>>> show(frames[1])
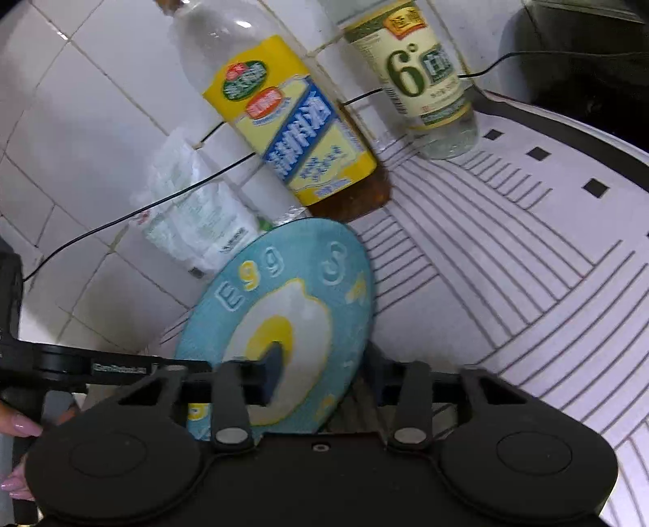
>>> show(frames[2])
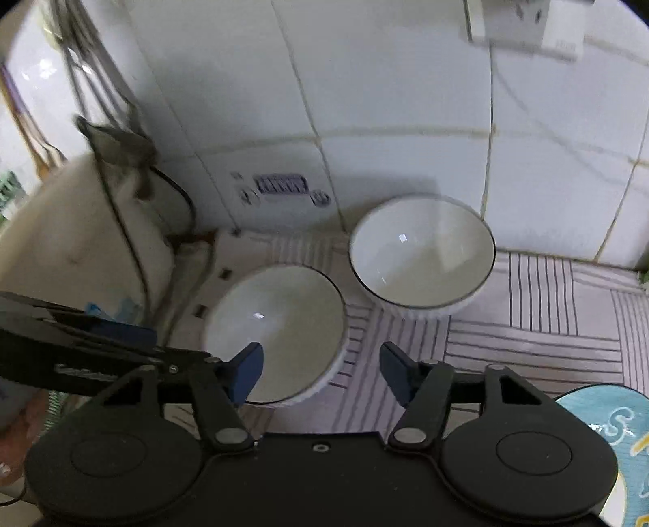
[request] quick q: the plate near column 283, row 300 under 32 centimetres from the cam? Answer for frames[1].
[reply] yes
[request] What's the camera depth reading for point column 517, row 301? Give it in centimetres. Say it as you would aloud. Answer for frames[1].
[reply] thirteen centimetres
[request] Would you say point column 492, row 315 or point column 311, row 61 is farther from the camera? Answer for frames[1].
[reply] point column 311, row 61
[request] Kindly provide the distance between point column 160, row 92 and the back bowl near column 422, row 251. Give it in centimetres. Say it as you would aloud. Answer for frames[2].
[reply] thirty-two centimetres
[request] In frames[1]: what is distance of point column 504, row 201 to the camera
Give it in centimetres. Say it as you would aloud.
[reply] seventeen centimetres
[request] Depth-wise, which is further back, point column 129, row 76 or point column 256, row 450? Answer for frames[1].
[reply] point column 129, row 76
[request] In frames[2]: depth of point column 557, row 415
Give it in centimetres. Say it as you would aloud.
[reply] five centimetres
